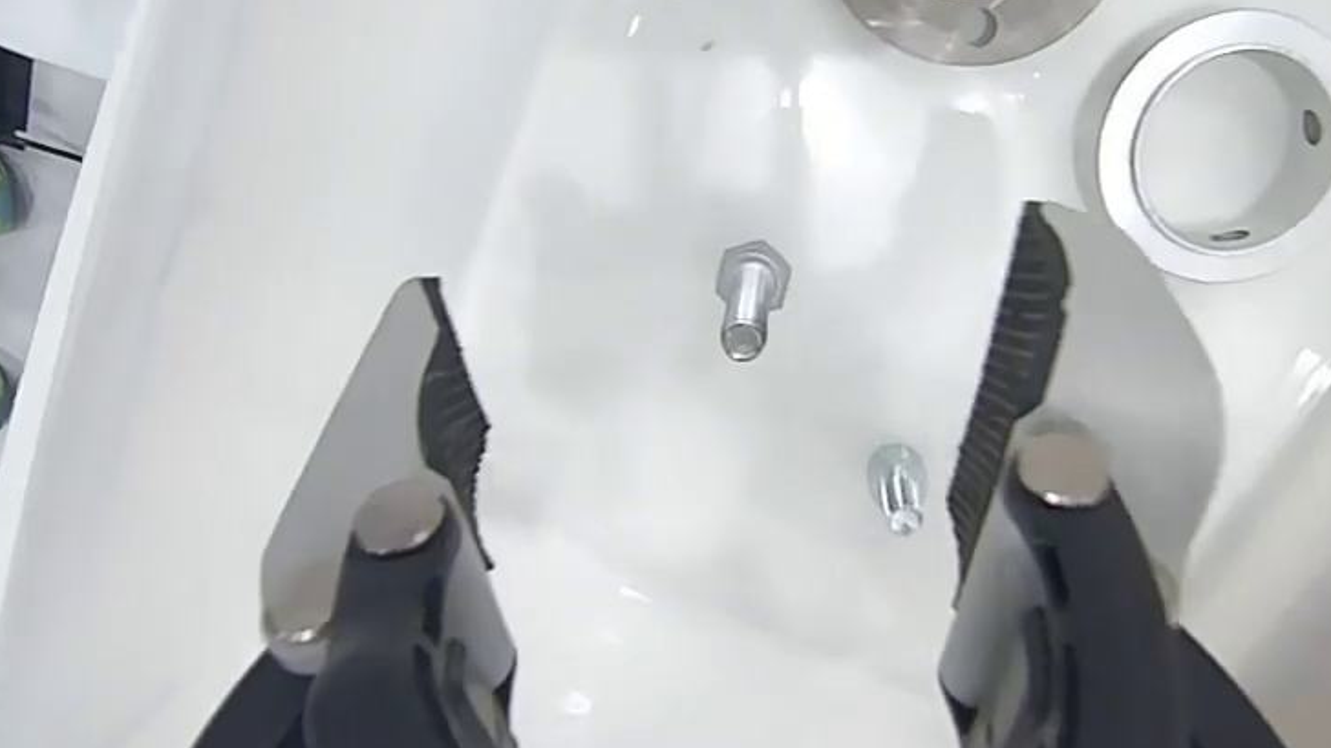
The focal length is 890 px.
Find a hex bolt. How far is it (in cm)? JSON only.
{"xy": [750, 277], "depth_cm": 17.5}
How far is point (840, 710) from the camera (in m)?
0.207
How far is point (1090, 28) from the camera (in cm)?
16.5
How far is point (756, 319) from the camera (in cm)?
17.4
